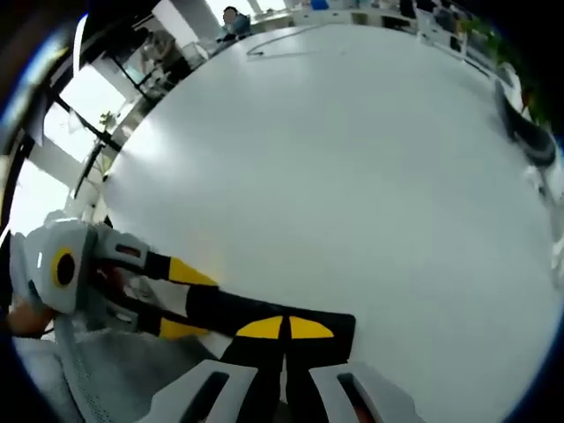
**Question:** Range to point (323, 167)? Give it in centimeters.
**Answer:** Approximately 17.2cm

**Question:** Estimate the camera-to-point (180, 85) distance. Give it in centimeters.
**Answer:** Approximately 54.1cm

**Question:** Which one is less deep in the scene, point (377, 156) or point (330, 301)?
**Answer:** Point (330, 301)

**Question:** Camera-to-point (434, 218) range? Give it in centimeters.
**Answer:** Approximately 12.3cm

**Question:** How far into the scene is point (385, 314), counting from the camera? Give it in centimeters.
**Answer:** Approximately 11.4cm

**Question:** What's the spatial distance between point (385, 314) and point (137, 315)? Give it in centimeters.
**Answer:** Approximately 20.0cm

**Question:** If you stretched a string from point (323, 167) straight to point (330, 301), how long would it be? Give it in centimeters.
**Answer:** Approximately 12.2cm

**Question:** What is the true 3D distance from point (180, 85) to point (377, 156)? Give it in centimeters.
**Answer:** Approximately 86.4cm

